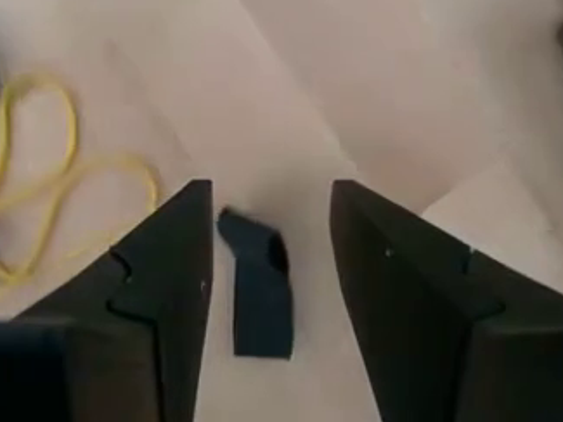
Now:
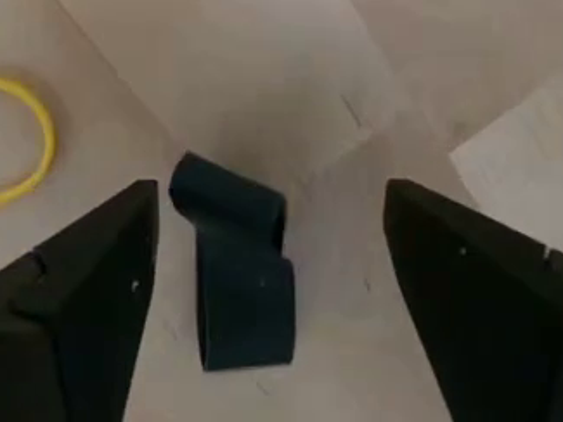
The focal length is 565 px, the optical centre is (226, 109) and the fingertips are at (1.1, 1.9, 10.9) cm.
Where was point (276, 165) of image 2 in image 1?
[281, 220]
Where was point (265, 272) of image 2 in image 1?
[274, 288]
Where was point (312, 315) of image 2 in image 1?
[307, 328]
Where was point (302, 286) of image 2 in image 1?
[299, 305]
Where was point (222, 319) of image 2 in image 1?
[245, 313]
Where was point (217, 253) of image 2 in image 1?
[245, 275]
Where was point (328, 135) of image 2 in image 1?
[313, 203]
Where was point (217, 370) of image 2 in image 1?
[242, 356]
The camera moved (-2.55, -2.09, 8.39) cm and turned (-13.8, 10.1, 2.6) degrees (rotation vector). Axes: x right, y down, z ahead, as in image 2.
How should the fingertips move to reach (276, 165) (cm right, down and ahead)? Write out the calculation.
In image 1: (281, 220)
Lens distortion: small
Without the rotation = (281, 220) rotated by (13.8, -10.1, -2.6) degrees = (182, 82)
Parallax in x = 182 - 276 = -94 px
Pixels from centre = 182 - 226 = -44 px
Depth = (focal length × move right - pixels from centre × move ahead) / parallax = (565 × (-2.55) - (-44) × 8.39) / (-94) = (-1440.75 - (-369.16)) / (-94) = -1071.59 / (-94) = 11.4 cm
Right of the camera = (x - centre x) × depth / focal length = (276 - 226) × 11.4 / 565 = 1.0 cm
Down from the camera = (y - centre y) × depth / focal length = (165 - 109) × 11.4 / 565 = 1.1 cm
From the fingertips = (right, down, depth) - fingertips = (1.0, 1.1, 11.4) - (1.1, 1.9, 10.9) = (-0.1, -0.8, 0.5) cm
Would closing now pinch that exact spot? maybe
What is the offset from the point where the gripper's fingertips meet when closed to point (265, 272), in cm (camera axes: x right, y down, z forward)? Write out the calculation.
In image 1: (274, 288)
Lens distortion: small
Without the rotation = (274, 288) rotated by (13.8, -10.1, -2.6) degrees = (178, 146)
Parallax in y = 146 - 272 = -126 px
Pixels from centre = 146 - 109 = 37 px
Depth = (focal length × move down - pixels from centre × move ahead) / parallax = (565 × (-2.09) - 37 × 8.39) / (-126) = (-1180.85 - 310.43) / (-126) = -1491.28 / (-126) = 11.8 cm
Right of the camera = (x - centre x) × depth / focal length = (265 - 226) × 11.8 / 565 = 0.8 cm
Down from the camera = (y - centre y) × depth / focal length = (272 - 109) × 11.8 / 565 = 3.4 cm
From the fingertips = (right, down, depth) - fingertips = (0.8, 3.4, 11.8) - (1.1, 1.9, 10.9) = (-0.3, 1.5, 0.9) cm
Would closing now pinch that exact spot? maybe
